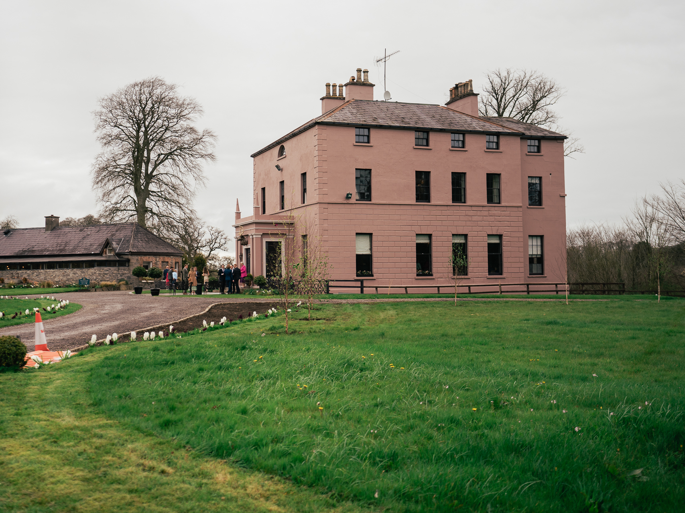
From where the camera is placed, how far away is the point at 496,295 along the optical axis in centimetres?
2773

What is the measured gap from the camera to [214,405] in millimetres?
5930

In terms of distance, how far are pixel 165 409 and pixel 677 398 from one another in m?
6.10

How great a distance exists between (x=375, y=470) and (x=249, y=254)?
28690 millimetres

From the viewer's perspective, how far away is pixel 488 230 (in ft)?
101

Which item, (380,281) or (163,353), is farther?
(380,281)

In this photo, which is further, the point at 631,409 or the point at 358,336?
the point at 358,336

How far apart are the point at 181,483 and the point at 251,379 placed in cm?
309

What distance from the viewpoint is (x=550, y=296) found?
27.2 meters

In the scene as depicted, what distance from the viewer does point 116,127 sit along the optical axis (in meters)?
42.0

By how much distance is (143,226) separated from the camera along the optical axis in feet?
143

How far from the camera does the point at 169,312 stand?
18314mm

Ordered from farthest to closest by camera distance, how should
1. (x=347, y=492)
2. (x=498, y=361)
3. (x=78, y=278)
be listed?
(x=78, y=278) → (x=498, y=361) → (x=347, y=492)

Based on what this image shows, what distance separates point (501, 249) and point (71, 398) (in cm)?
2806

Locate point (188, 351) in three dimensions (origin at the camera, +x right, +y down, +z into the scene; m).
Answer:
(-2.67, 1.65, 8.90)

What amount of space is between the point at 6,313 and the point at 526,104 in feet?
127

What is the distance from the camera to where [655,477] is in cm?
429

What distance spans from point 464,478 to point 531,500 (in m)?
0.52

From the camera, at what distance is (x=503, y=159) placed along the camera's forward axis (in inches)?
1230

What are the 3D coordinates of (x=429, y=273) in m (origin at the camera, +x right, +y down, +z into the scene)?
(5.09, 0.96, 29.67)

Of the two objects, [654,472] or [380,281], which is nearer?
[654,472]

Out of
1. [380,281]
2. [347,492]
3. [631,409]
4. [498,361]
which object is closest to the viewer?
[347,492]

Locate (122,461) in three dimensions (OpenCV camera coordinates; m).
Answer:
(-1.90, 1.77, 4.44)
